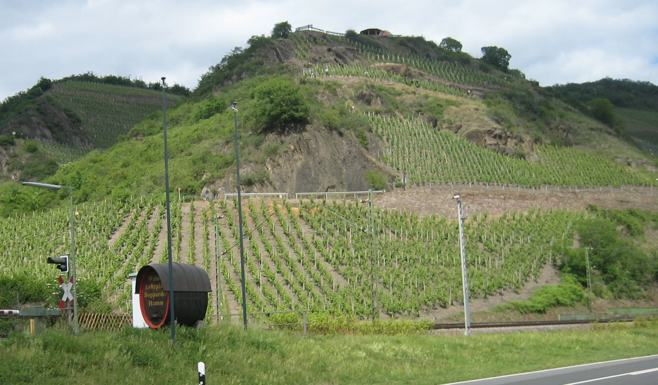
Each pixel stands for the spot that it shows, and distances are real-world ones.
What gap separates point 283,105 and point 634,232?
35.5m

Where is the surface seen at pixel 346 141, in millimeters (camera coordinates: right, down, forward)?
(1712, -5083, 69938)

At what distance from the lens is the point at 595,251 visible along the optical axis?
56.0 meters

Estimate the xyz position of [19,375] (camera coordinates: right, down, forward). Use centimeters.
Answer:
(-729, 431, 1641)

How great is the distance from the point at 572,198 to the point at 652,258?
14430 millimetres

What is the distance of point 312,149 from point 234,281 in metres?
24.9

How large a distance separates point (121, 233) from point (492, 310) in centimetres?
2769

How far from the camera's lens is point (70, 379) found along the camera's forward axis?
1697 cm

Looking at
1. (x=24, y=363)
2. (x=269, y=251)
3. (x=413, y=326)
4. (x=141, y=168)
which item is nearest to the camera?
(x=24, y=363)

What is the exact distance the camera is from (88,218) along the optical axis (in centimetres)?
5656

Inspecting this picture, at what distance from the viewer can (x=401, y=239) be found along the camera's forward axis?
53094 mm

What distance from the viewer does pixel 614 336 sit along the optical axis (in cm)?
3102

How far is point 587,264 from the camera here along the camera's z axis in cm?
5012

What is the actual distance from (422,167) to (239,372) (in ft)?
178

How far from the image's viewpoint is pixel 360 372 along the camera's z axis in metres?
22.1

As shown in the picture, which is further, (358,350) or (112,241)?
(112,241)

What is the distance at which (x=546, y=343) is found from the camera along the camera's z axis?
28.5 meters

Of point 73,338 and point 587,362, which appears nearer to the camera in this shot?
point 73,338

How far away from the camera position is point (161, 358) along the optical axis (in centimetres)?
1936

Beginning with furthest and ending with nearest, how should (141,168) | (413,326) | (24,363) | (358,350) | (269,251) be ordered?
(141,168), (269,251), (413,326), (358,350), (24,363)

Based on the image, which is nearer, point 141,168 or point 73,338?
point 73,338

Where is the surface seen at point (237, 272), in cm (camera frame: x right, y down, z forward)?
(-595, 515, 4509)

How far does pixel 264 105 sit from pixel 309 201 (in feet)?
47.1
